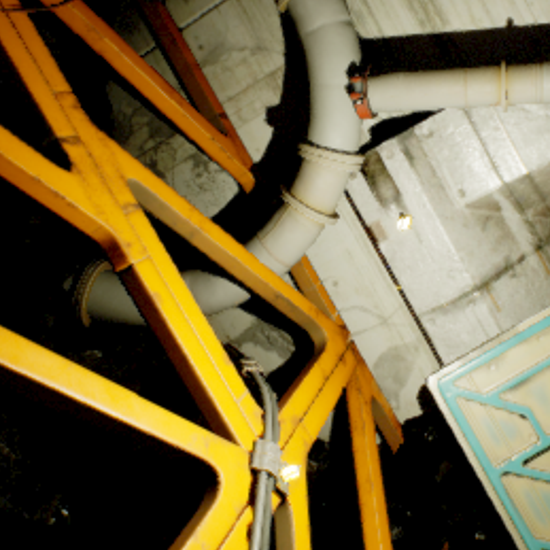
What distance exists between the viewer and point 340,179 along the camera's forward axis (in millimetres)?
5970

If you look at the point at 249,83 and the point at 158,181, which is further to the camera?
the point at 249,83

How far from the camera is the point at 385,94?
5637mm

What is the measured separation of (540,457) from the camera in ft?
18.8

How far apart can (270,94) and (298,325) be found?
2.41 metres

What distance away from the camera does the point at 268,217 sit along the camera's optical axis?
246 inches

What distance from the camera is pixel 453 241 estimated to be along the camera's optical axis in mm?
5994

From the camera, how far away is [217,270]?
20.9ft

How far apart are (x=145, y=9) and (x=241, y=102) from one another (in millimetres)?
1259

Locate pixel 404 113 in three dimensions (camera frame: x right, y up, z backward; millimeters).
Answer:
(1235, 1534, -6211)

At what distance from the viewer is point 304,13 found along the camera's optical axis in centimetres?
561

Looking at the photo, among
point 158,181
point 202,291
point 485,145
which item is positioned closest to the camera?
point 158,181

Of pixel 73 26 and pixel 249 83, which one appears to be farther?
pixel 249 83

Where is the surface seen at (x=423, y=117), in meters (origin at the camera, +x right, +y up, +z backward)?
(1.41, 1.49, -6.16)

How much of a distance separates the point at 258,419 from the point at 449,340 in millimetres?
2163

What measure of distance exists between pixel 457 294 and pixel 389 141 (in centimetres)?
153

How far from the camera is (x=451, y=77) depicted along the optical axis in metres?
5.42

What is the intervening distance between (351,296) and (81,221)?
317 centimetres

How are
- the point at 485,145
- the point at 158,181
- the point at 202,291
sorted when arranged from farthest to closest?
the point at 202,291 > the point at 485,145 > the point at 158,181

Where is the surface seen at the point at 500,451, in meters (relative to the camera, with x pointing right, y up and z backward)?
(1.96, -1.51, -5.77)

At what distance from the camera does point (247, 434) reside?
488 cm

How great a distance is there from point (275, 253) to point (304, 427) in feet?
5.14
